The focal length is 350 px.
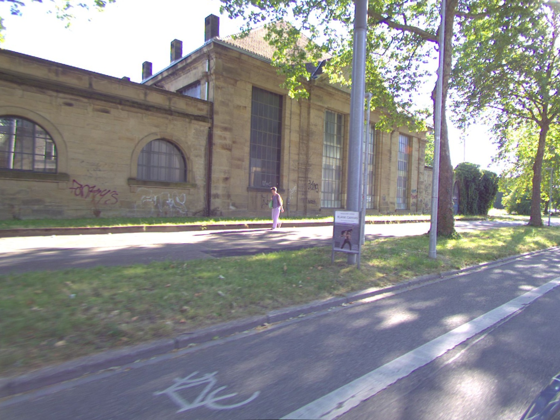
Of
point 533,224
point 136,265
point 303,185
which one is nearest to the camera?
point 136,265

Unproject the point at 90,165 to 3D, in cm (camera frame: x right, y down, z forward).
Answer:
(-719, -162, 1330)

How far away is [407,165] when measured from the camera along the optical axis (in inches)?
1192

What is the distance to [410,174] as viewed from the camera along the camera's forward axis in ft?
99.2

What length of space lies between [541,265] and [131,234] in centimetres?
1177

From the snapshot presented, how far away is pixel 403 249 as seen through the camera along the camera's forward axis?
390 inches

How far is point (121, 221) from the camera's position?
39.4 feet

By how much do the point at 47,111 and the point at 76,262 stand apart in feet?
26.9

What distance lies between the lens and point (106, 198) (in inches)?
541

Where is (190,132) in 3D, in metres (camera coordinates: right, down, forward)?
(-4.11, -3.43, 15.96)

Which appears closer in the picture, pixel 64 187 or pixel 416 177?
pixel 64 187

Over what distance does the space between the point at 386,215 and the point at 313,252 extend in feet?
52.2

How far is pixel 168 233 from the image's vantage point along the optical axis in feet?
37.2

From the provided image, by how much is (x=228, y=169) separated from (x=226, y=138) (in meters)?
1.50

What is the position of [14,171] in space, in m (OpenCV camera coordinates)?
(-8.86, -1.24, 11.72)

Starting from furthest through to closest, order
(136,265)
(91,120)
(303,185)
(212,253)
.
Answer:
(303,185) → (91,120) → (212,253) → (136,265)

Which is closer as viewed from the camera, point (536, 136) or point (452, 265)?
point (452, 265)

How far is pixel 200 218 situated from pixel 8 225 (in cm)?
652

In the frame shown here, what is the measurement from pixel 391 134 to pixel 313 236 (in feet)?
57.6

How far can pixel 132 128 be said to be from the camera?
1427 cm

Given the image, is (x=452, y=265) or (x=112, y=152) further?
(x=112, y=152)

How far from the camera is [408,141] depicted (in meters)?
30.1

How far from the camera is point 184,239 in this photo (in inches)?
402
